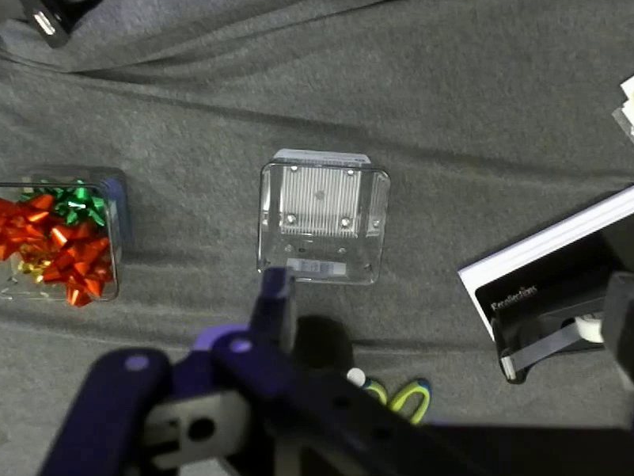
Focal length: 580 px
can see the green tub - no
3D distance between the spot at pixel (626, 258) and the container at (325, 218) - 11.8 inches
